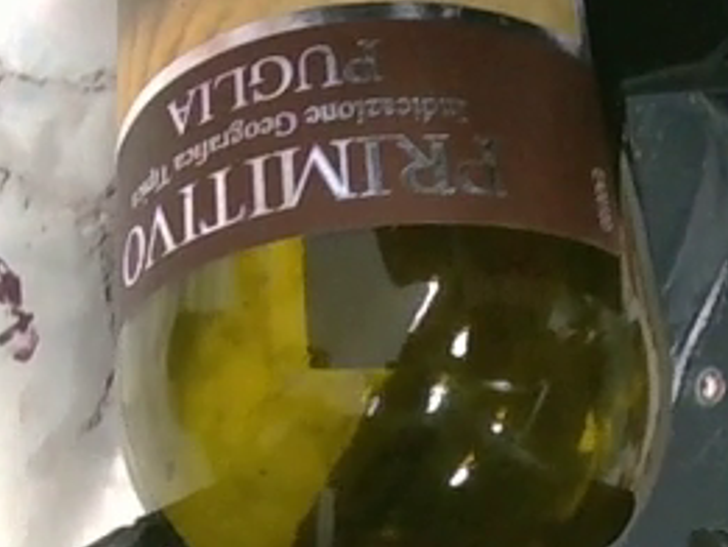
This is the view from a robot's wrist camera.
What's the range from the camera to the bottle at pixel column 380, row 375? around 0.115 m
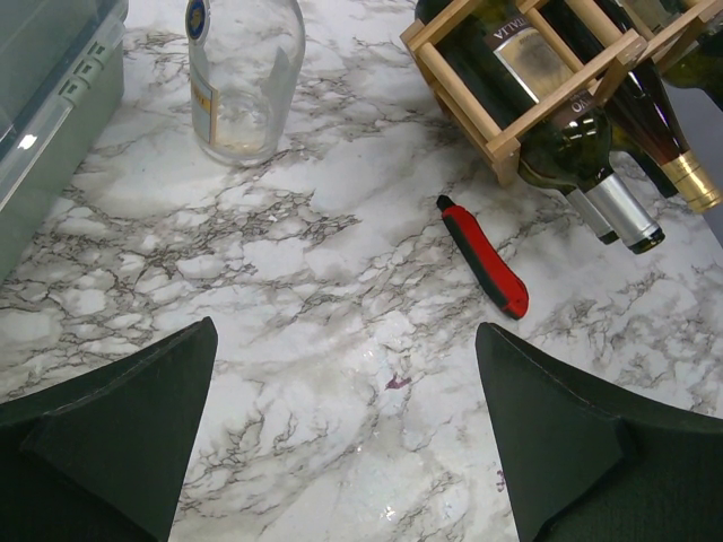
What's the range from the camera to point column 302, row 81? around 0.510 m
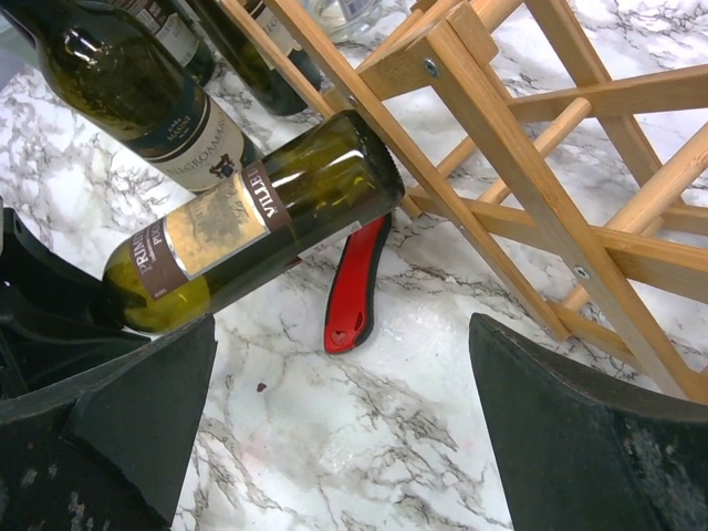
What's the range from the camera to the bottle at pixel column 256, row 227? around 0.262 m
